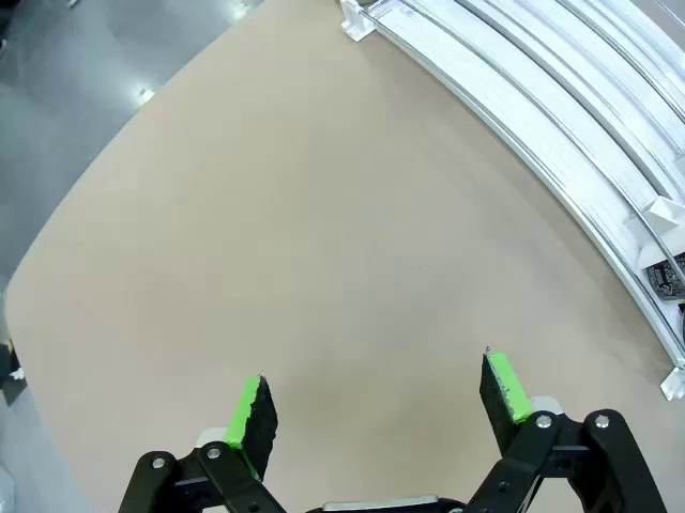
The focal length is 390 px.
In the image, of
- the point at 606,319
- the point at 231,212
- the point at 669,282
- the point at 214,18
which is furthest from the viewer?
the point at 214,18

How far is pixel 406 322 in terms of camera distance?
24.2 cm

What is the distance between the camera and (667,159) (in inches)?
8.10

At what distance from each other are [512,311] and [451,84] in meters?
0.161

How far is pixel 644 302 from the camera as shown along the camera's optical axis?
0.657ft

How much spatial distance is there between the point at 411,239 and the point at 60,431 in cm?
38.8

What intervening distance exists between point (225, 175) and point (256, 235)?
0.181 feet

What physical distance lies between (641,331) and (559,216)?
0.102 meters

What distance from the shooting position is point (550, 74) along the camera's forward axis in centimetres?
23.2

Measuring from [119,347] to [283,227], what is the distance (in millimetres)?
178

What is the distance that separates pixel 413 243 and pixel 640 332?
175 millimetres

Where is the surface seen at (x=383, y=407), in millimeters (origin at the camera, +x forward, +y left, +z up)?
(239, -27, -95)

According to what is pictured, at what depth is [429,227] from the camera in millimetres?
245

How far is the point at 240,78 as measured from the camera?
28.8cm

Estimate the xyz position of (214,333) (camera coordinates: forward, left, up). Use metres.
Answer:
(0.268, 0.092, -0.053)

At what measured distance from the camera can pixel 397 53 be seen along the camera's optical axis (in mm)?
263

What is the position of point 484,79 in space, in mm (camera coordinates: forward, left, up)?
(241, -100, 128)

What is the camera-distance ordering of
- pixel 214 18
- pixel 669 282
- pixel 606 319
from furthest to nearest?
1. pixel 214 18
2. pixel 606 319
3. pixel 669 282

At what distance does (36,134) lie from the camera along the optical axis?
1.544 meters

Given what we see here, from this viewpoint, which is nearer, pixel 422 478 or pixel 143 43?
pixel 422 478

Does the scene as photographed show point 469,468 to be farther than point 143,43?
No

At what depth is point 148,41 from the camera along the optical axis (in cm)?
143.6

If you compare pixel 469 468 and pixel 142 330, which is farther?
pixel 142 330
